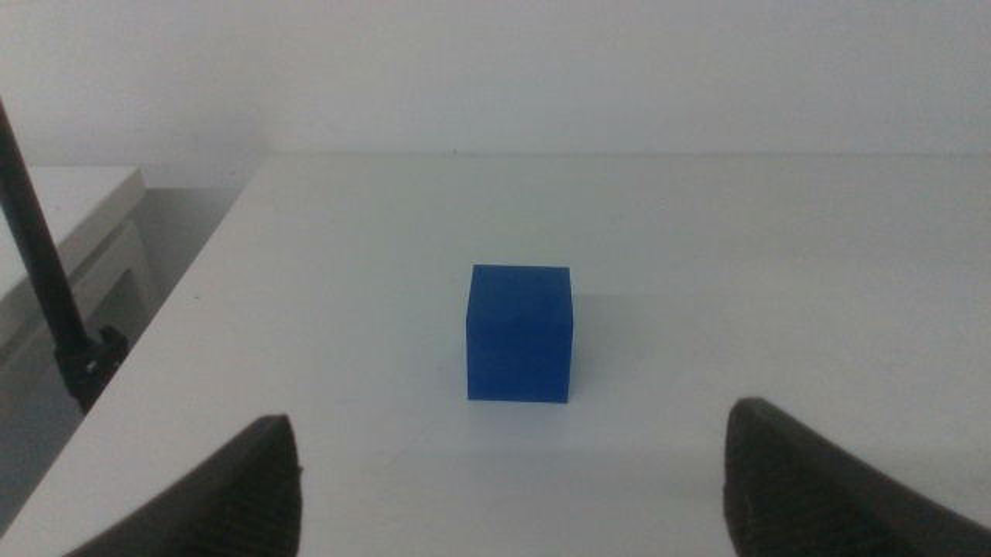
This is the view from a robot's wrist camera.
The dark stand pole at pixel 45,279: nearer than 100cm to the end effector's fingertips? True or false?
True
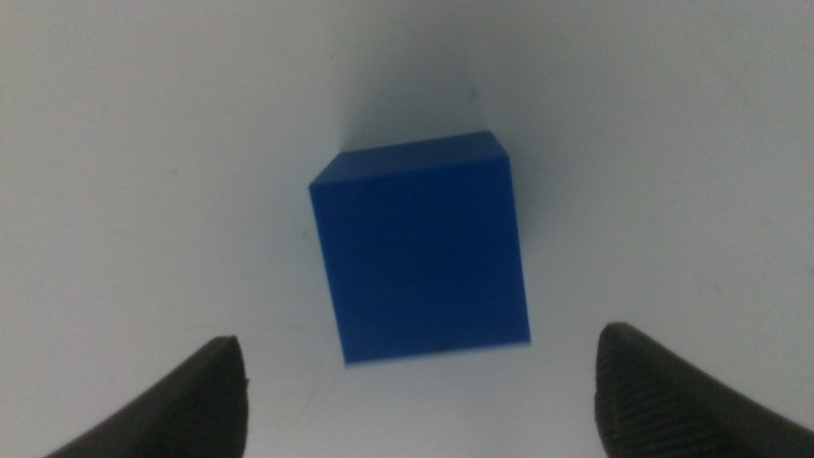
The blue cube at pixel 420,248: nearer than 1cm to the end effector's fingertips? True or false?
False
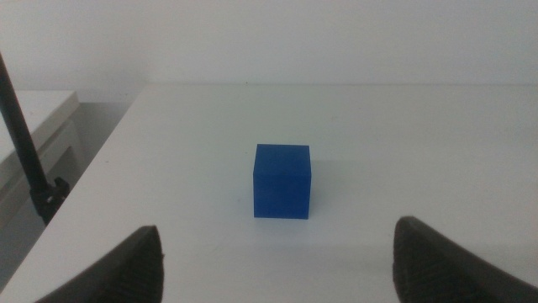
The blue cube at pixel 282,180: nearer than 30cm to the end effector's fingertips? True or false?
True
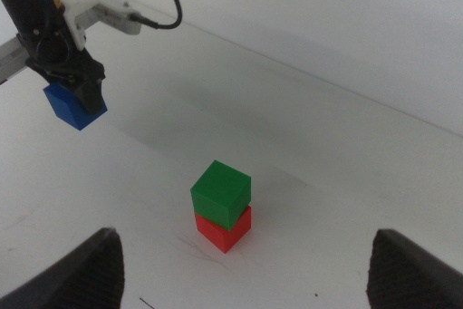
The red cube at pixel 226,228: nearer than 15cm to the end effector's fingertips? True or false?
False
